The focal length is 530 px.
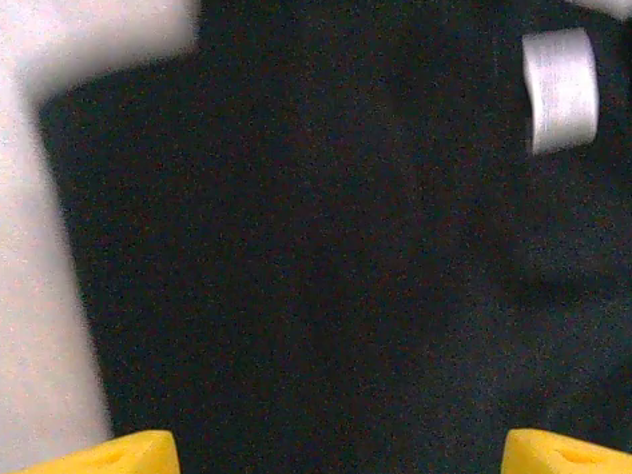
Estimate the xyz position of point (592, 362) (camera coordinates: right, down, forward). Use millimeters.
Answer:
(117, 53, 215)

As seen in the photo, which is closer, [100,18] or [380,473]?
[100,18]

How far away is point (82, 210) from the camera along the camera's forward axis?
0.130 m

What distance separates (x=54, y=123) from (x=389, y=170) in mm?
97

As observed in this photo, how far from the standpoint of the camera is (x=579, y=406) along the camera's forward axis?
0.215 metres

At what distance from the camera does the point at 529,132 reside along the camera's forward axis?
200mm

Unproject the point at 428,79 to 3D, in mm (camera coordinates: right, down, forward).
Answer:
(38, -53, 179)

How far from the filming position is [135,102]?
136 millimetres

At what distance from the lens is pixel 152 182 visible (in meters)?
0.137

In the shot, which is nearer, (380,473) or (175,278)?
(175,278)

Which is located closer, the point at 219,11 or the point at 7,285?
the point at 7,285

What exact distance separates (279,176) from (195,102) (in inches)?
1.20

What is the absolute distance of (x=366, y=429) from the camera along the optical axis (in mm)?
166

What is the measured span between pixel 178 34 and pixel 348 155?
5.9 centimetres

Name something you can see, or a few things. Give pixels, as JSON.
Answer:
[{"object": "white label", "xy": [557, 88]}]

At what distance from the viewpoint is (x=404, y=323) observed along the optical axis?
0.567 ft

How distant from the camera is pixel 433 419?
0.584 feet

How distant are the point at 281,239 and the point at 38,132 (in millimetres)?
66
